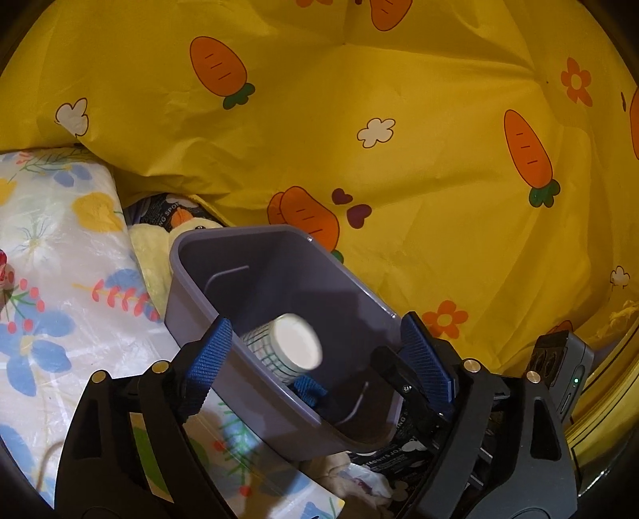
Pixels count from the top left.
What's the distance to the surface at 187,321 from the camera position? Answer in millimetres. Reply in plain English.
The surface at 187,321 is at a depth of 168mm.
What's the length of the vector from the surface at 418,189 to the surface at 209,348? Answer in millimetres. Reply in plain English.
The real-world distance between the surface at 418,189 and the surface at 209,348 is approximately 378mm.
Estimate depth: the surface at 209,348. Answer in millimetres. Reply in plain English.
The surface at 209,348 is at a depth of 88mm.
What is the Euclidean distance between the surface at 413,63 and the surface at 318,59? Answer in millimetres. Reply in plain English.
Measured in 3D, the distance from the surface at 413,63 to the surface at 318,59 is 183mm.
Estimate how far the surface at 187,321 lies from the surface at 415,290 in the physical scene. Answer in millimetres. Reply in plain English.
The distance separating the surface at 415,290 and the surface at 187,321 is roughly 368mm.
